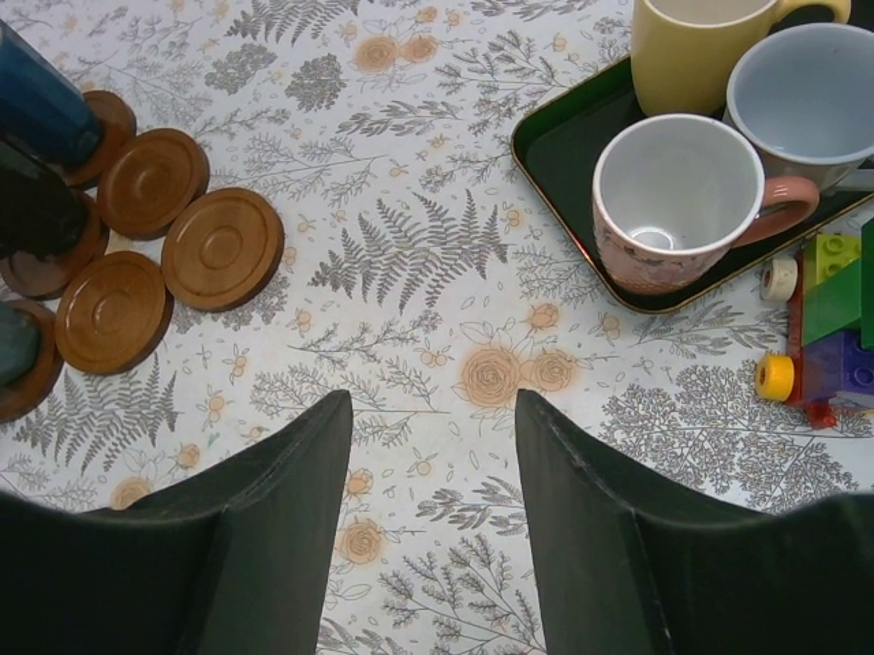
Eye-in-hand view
If I slice the image with a vertical cut through the gripper, which piece, right or left, would not contain the cup?
=> Left.
Suppose the image is mirrored across its horizontal midline. Is the cup then right or left of centre?
=> Right.
